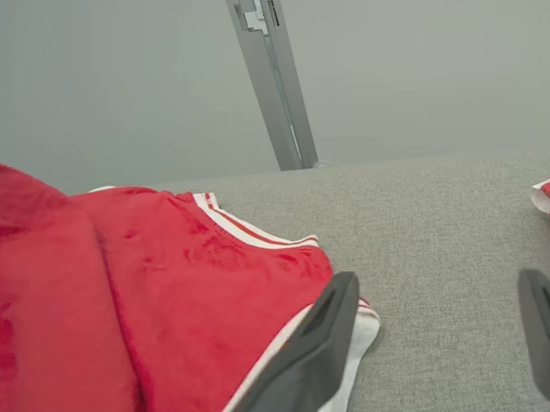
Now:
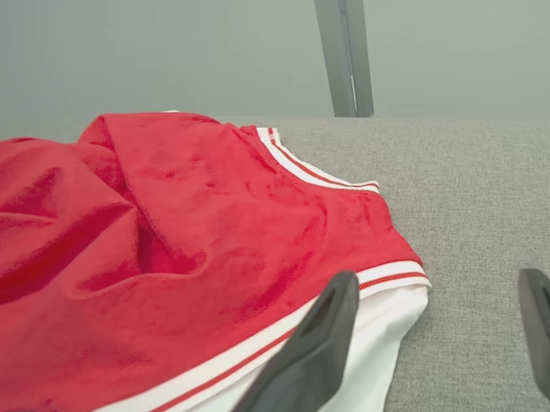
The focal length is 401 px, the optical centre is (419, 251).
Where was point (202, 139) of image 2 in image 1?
[137, 213]
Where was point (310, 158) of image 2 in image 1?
[250, 218]
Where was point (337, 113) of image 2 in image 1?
[281, 165]
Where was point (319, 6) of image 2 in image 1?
[250, 65]
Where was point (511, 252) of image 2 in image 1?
[449, 286]
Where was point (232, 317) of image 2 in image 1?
[178, 392]
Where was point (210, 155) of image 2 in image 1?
[146, 228]
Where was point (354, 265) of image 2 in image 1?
hidden
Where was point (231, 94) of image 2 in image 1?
[171, 156]
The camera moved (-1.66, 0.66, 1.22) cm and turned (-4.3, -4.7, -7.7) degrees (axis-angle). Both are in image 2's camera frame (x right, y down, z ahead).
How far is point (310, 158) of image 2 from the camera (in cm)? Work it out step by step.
Same point in image 1: (250, 218)
Lens distortion: small
Corrected for the turn = (250, 218) rotated by (4.3, 4.7, 7.7) degrees = (294, 169)
Parallax in x = 294 - 310 = -16 px
Pixels from centre = 294 - 419 = -125 px
Depth = (focal length × move right - pixels from centre × move ahead) / parallax = (401 × (-1.66) - (-125) × 1.22) / (-16) = (-665.66 - (-152.5)) / (-16) = -513.16 / (-16) = 32.1 cm
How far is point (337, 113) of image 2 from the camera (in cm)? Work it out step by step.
Same point in image 1: (281, 165)
Lens distortion: small
Corrected for the turn = (281, 165) rotated by (4.3, 4.7, 7.7) degrees = (329, 120)
Parallax in x = 329 - 337 = -8 px, too small to triangulate
Estimated depth ≈ 73.2 cm
